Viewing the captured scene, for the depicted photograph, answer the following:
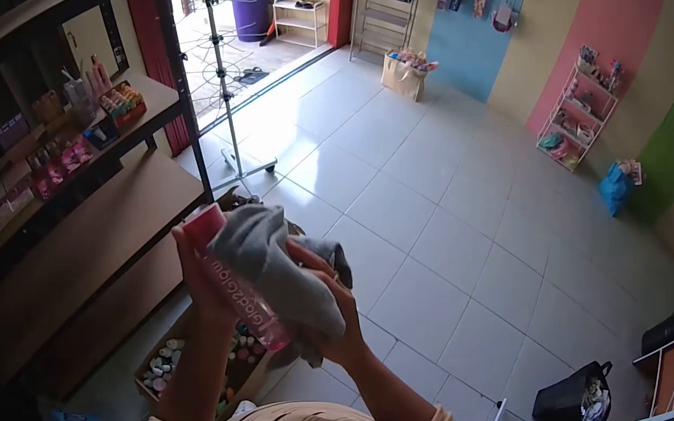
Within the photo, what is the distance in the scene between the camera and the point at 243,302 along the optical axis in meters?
0.30

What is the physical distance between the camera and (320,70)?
7.962 feet

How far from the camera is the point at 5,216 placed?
49.2cm

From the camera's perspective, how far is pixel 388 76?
231.0cm

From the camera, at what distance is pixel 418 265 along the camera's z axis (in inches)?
60.91

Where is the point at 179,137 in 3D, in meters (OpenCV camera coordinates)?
(-0.875, -0.419, 1.671)

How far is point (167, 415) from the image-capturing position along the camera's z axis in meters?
0.30

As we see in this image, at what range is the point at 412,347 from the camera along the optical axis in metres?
1.33

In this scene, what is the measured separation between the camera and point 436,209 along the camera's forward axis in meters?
1.79

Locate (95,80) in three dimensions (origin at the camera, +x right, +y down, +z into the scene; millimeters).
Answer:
(-724, -411, 756)

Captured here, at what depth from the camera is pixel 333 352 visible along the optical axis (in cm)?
31.1

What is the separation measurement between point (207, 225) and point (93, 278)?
0.88m

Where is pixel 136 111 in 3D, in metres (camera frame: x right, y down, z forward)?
(-0.543, -0.281, 0.757)
